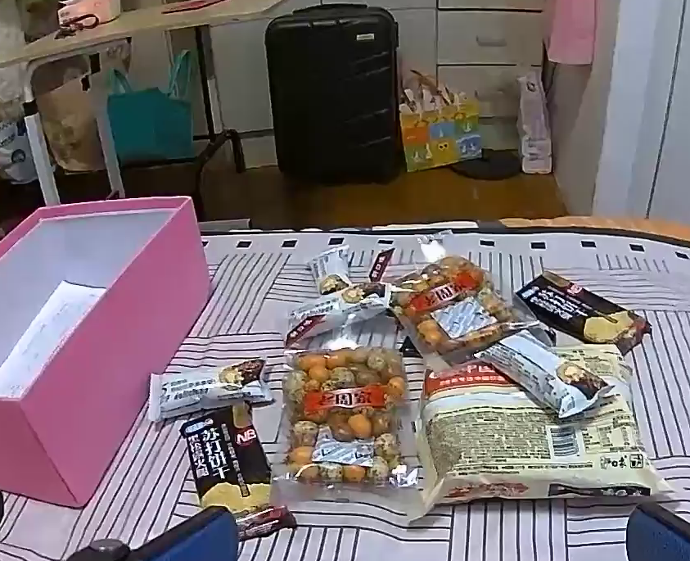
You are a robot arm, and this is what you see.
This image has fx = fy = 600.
pixel (417, 123) vs pixel (543, 251) closest = Pixel (543, 251).
pixel (272, 94) or pixel (418, 455) farther away = Pixel (272, 94).
camera-to-pixel (59, 468) distance = 36.6 cm.
